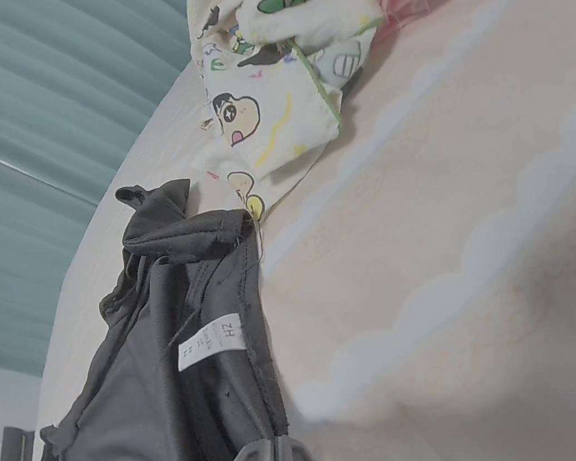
The z-distance from the camera to the spot at pixel 133,388 is 18.0 cm.
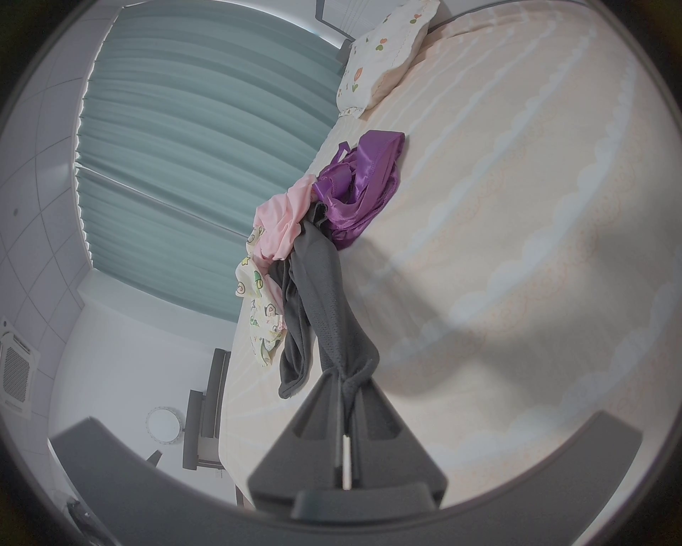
The z-distance from the camera to the spot at pixel 312,197 is 29.4 cm.
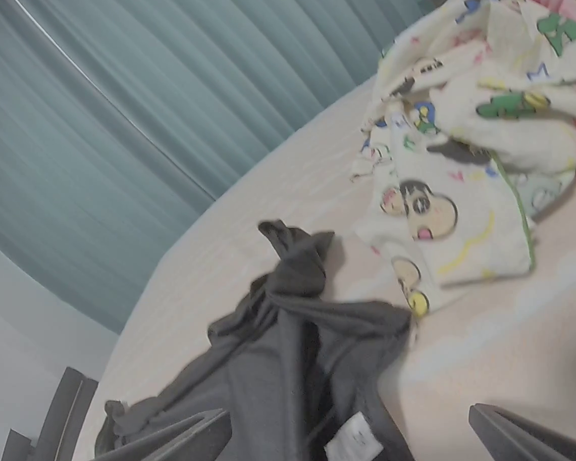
The z-distance from the camera to the spot at pixel 426,288 is 12.8 cm.
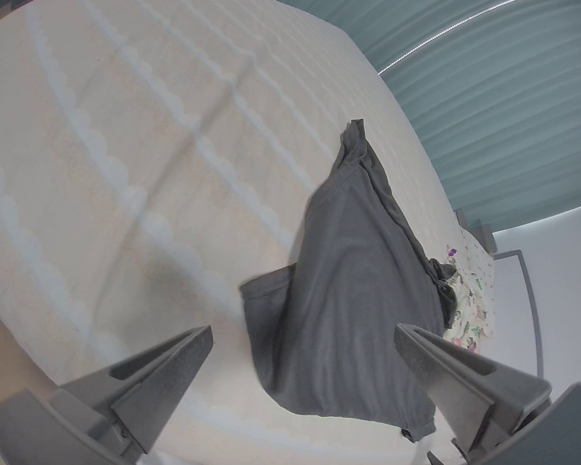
The z-distance from the camera to the spot at pixel 168,243 is 12.2 cm.
